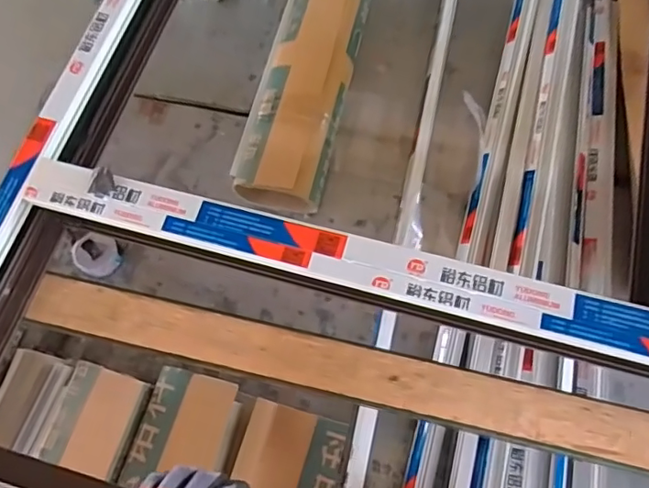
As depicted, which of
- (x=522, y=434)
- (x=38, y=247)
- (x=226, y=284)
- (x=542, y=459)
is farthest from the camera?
(x=226, y=284)

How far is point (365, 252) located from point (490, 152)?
15.57 inches

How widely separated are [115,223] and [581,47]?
2.615 ft

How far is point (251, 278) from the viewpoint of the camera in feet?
2.704

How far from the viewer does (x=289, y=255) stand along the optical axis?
0.526 m

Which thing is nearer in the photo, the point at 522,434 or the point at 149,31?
the point at 522,434

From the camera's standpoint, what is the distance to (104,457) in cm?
64.0

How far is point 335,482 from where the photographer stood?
0.681 metres

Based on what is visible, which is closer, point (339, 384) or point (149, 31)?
point (339, 384)

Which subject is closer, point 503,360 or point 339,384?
point 339,384

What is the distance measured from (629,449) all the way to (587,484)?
18.0 centimetres

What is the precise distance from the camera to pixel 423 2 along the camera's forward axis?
1006mm

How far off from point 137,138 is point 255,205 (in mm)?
245

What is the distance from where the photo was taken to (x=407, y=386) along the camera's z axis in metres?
0.540

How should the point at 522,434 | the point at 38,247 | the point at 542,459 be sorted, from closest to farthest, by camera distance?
the point at 522,434 < the point at 38,247 < the point at 542,459

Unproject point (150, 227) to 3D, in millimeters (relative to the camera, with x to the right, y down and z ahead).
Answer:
(-174, -16, 540)

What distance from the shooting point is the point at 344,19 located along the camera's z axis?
2.970ft

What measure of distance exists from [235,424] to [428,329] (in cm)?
29.8

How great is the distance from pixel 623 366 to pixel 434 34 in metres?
0.656

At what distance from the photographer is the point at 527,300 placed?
50.1cm

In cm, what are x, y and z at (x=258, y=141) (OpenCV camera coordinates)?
(-10.0, -15.6, 82.5)

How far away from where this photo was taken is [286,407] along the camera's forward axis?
72.1 centimetres

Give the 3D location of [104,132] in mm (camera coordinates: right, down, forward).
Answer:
(-270, -136, 660)
